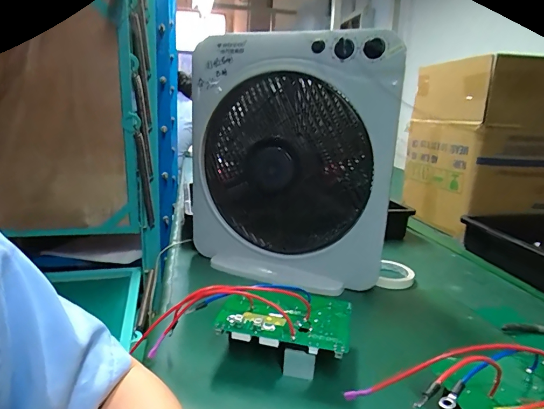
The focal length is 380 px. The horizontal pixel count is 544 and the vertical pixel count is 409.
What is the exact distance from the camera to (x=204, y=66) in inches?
26.75

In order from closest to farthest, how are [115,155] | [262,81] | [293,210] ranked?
[262,81], [293,210], [115,155]

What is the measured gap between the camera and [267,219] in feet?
2.58

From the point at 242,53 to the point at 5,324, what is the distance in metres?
0.54

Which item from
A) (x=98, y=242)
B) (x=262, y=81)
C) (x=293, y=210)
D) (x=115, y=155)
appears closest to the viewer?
(x=262, y=81)

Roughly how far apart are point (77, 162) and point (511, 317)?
0.89 meters

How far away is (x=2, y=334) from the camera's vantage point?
0.23m

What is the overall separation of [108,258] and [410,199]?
87.2cm

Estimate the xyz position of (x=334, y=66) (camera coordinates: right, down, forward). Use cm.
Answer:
(9.4, -20.8, 58.0)

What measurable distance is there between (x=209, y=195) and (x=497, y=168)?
67.8 cm

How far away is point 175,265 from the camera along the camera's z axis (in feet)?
2.40

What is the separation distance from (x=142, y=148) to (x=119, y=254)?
35.2 centimetres

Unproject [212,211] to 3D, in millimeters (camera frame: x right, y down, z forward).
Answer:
(-113, 14, 731)

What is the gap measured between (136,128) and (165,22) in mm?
224

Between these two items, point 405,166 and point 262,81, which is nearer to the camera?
point 262,81

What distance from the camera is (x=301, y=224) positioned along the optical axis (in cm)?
74.1

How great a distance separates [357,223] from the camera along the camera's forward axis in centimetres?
66.6

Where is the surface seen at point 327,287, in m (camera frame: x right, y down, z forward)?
(0.096, 0.143, 0.660)

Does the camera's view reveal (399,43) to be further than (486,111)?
No

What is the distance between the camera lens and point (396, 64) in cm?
53.8

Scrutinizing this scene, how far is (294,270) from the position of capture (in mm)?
688

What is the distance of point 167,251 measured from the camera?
821mm

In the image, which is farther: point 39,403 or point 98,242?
point 98,242
